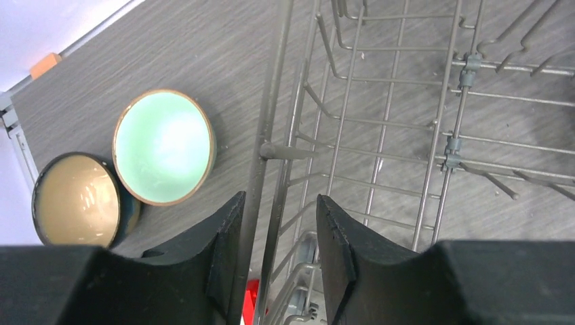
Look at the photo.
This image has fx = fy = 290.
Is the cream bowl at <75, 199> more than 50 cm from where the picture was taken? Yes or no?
no

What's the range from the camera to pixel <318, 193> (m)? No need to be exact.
It's roughly 0.32 m from the lens.

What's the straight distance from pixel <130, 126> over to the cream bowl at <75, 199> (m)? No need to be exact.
0.12 m

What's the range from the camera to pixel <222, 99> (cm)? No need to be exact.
I'd estimate 35 cm.

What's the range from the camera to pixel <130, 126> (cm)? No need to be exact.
It's roughly 31 cm from the lens.

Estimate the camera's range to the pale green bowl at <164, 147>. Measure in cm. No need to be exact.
I'd say 33 cm.

